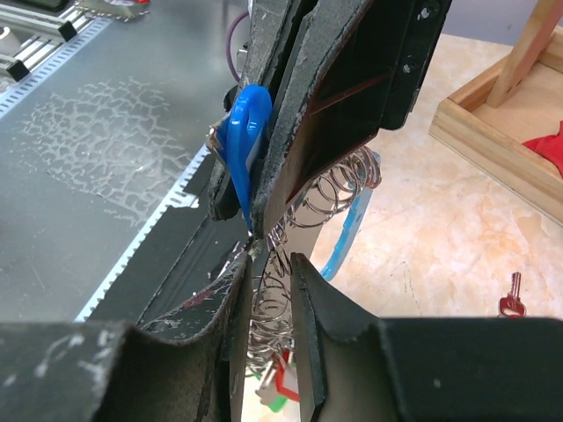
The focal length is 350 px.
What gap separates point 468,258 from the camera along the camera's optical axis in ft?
1.209

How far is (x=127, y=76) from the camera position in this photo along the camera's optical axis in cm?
56.3

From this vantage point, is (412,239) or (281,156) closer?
(281,156)

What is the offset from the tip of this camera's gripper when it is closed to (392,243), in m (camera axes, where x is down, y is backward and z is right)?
(0.013, -0.236, 0.128)

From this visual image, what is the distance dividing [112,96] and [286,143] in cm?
55.3

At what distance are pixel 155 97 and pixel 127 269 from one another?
0.284m

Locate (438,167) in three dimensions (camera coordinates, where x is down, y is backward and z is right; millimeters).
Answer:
(-58, -431, 197)

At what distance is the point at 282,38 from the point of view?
8.9 centimetres

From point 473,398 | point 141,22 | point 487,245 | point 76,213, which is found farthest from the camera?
point 141,22

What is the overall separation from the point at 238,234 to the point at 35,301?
0.775 ft

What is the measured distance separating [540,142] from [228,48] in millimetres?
476

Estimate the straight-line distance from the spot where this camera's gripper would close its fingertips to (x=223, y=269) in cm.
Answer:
24.8

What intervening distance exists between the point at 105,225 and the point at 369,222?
320mm

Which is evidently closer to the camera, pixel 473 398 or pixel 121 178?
pixel 473 398

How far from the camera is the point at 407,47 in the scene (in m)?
0.119

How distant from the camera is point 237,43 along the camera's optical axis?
0.589m

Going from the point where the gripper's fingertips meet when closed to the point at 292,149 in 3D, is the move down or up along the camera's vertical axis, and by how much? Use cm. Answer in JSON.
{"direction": "up", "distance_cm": 3.7}

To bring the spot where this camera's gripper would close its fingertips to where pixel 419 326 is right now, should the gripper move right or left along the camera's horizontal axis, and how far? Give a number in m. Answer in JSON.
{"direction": "right", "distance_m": 0.018}

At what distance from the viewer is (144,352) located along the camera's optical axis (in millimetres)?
32

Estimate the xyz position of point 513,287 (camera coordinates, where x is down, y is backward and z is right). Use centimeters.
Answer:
(7.5, -34.9, 23.8)

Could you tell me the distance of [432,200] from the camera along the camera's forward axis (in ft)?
1.337

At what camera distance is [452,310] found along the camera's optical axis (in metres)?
0.343

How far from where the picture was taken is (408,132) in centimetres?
46.4

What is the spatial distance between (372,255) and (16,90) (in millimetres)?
626

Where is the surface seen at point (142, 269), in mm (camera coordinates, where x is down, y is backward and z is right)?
(63, -388, -157)

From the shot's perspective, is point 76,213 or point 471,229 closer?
point 471,229

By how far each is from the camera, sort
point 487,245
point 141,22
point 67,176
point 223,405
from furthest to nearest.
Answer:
point 141,22, point 67,176, point 487,245, point 223,405
